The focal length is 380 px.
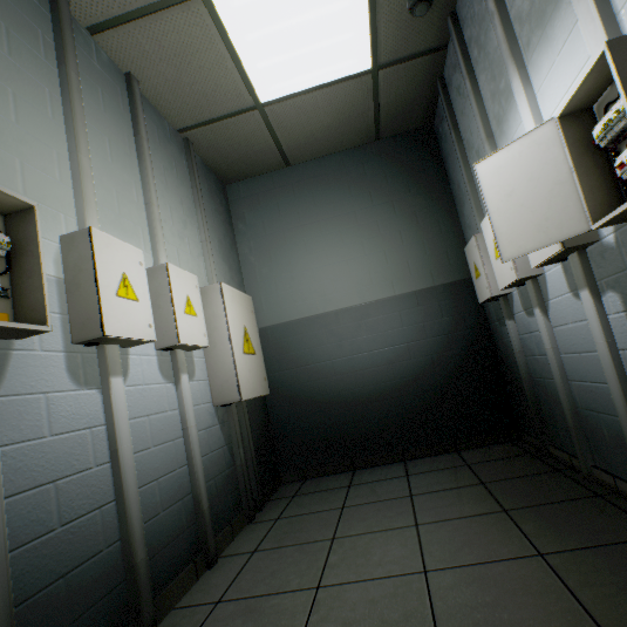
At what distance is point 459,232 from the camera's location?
3.77 m

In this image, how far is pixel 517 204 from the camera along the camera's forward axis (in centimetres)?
166

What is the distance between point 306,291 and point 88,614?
9.92 ft

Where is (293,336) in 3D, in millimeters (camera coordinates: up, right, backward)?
(-253, -202, -3962)

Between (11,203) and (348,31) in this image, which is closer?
(11,203)

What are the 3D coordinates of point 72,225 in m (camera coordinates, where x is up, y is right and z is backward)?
(0.42, -1.15, -1.86)

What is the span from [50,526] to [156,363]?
3.23 ft

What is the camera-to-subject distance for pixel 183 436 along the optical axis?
2.31m

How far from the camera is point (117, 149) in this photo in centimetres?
241

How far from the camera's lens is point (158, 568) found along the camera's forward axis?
1.83m

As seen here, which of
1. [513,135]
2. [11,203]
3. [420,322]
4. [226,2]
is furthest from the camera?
[420,322]

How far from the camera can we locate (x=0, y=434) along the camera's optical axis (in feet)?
4.25

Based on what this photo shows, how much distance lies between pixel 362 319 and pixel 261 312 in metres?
1.09

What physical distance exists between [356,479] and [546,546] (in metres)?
1.87

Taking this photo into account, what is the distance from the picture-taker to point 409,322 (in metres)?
3.75

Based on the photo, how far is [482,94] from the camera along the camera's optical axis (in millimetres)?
2568

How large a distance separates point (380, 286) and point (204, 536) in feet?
8.71

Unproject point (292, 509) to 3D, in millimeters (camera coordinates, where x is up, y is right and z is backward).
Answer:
(-1537, -160, -2901)

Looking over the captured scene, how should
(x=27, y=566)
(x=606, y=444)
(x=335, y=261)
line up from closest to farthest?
1. (x=27, y=566)
2. (x=606, y=444)
3. (x=335, y=261)

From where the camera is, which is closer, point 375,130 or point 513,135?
point 513,135

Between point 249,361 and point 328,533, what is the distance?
139 centimetres

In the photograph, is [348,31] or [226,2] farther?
[348,31]

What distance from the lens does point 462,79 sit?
2.87 m
